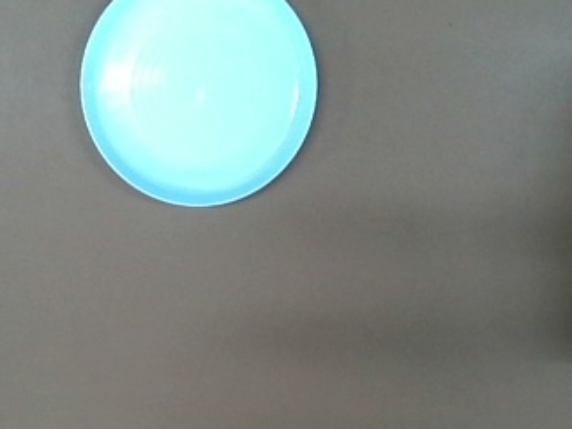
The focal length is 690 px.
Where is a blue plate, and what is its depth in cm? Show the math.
Position in the image: (198, 82)
Opposite edges: (113, 169), (283, 0)
Size in pixels = sqrt((283 - 113)**2 + (169 - 0)**2) = 240 px
Real size ~ 18.6 cm
Depth = focal length * real size / size in pixels = 690 * 18.6 / 240 = 53.5 cm
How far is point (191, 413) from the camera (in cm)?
61.1
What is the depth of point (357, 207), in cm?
56.9
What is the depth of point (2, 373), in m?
0.608
